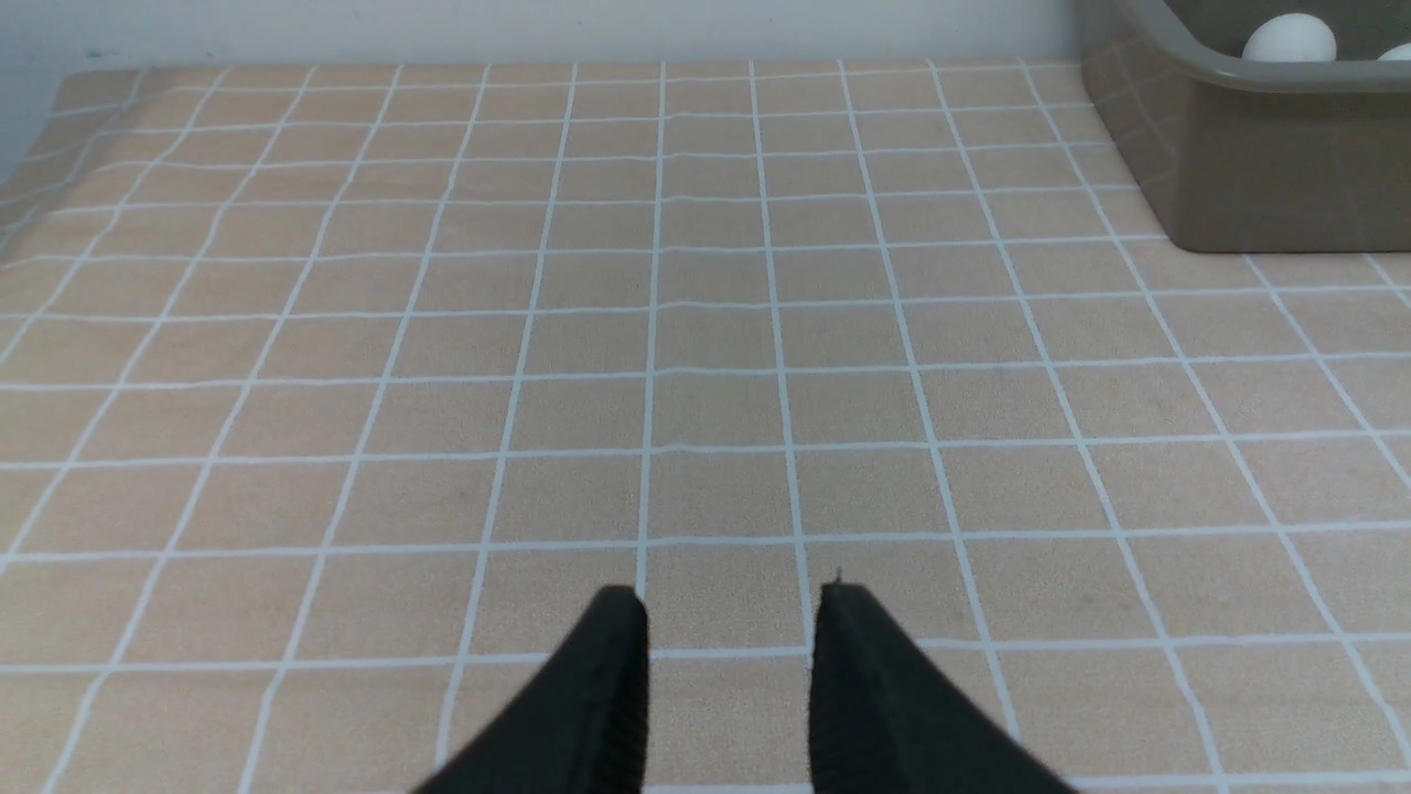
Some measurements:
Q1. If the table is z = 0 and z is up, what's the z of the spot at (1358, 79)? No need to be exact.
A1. 89 mm.

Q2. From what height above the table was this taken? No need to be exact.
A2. 235 mm.

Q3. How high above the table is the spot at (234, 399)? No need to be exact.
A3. 0 mm.

